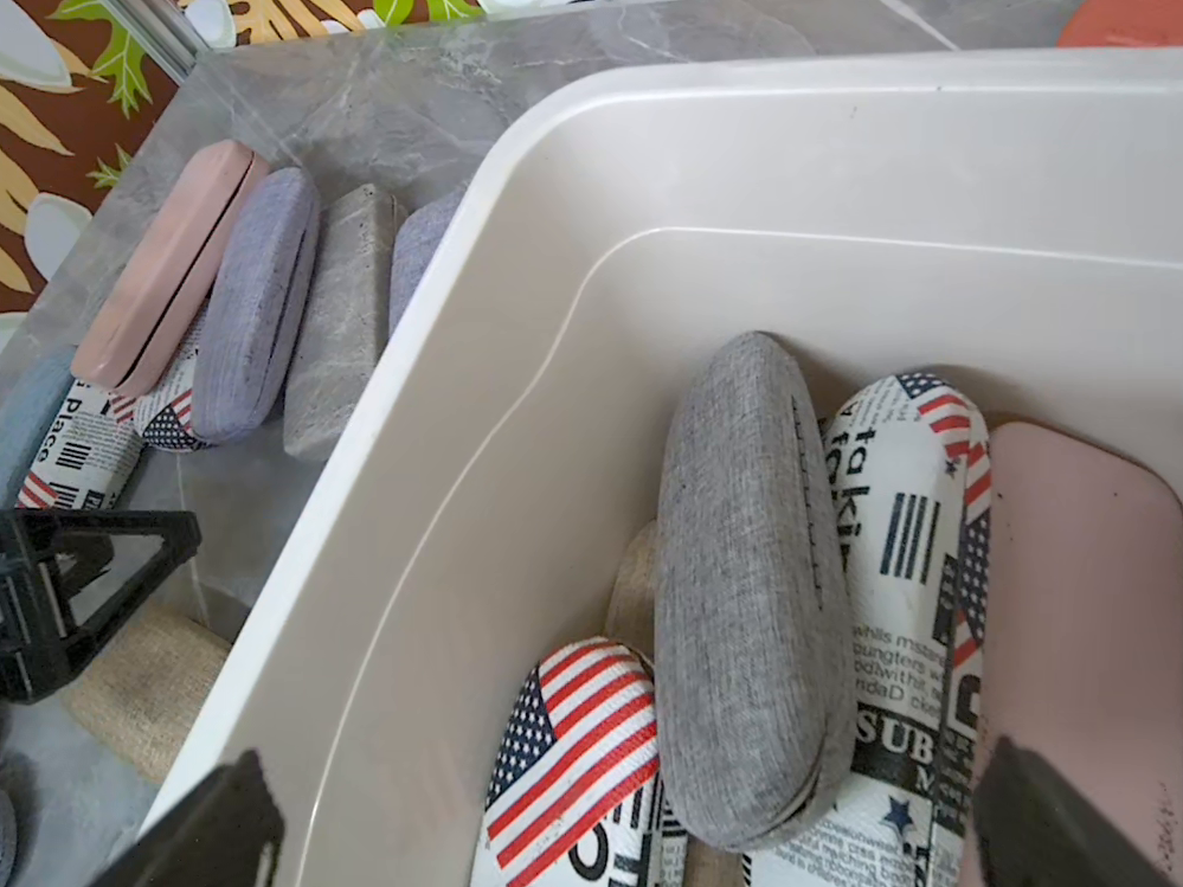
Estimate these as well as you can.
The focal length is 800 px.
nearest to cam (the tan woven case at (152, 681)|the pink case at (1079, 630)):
The pink case
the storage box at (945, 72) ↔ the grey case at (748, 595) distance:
5 inches
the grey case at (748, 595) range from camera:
8 inches
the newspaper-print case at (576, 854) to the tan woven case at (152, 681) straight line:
10 inches
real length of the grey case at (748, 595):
6 inches
